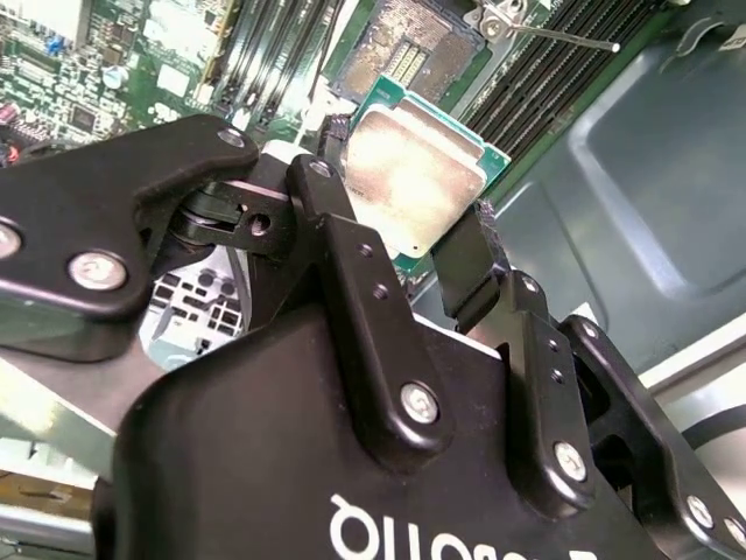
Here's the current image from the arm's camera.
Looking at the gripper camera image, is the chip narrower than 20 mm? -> no
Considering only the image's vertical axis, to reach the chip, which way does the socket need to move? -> down
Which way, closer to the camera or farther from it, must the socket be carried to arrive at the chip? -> closer
